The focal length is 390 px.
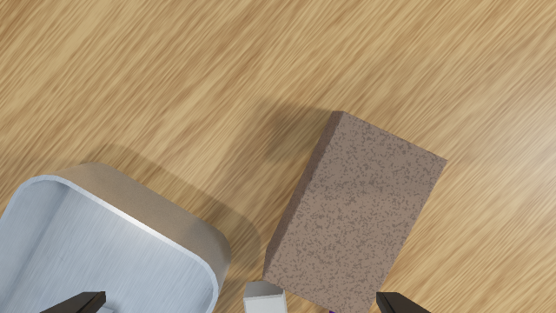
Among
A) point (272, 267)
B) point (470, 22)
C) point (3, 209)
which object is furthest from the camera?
point (3, 209)

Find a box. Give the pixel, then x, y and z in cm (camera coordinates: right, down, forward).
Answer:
[350,215], at (4.4, 3.6, 23.9)

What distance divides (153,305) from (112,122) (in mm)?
145

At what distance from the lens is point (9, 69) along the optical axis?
0.949 feet

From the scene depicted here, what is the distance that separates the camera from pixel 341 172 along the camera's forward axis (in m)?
0.24

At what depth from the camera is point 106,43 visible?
0.936 ft

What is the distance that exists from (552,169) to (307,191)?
192mm

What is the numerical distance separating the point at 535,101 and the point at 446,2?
96 mm

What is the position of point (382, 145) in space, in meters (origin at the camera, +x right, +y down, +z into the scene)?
(0.063, -0.006, 0.234)

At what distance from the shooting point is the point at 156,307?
1.002 ft

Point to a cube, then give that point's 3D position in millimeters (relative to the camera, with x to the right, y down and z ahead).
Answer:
(264, 298), at (-9, 100, 276)

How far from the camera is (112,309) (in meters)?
0.31

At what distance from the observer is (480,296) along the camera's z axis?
11.87 inches

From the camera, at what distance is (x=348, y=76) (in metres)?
0.28

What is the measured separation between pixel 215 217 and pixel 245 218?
0.074ft

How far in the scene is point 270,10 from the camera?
0.28 metres

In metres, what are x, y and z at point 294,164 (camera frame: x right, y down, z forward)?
(0.013, 0.006, 0.293)

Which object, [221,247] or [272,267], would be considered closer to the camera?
[272,267]

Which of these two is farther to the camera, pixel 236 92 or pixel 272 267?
pixel 236 92
